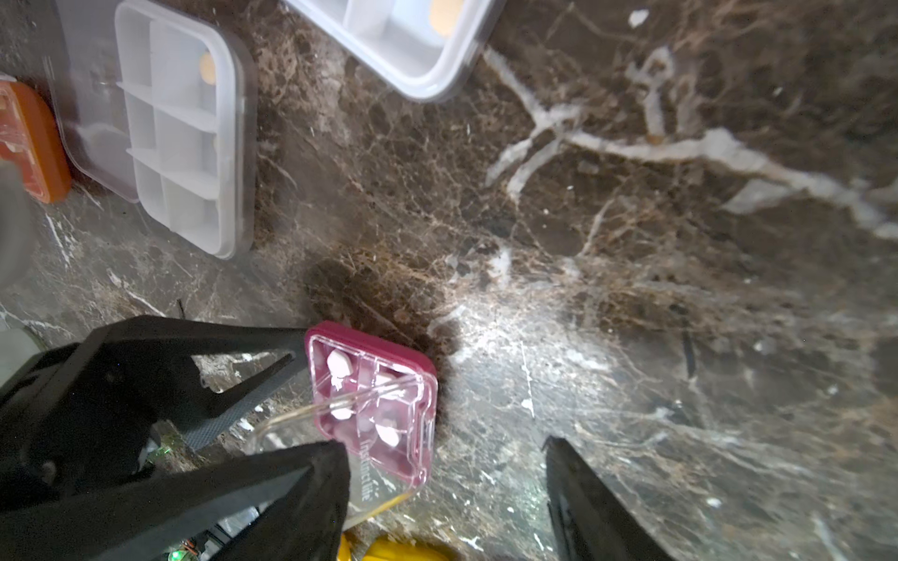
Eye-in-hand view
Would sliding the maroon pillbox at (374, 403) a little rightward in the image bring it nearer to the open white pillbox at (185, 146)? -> No
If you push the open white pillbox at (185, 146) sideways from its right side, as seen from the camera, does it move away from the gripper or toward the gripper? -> Away from the gripper
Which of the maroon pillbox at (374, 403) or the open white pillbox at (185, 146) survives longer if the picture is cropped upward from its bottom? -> The open white pillbox
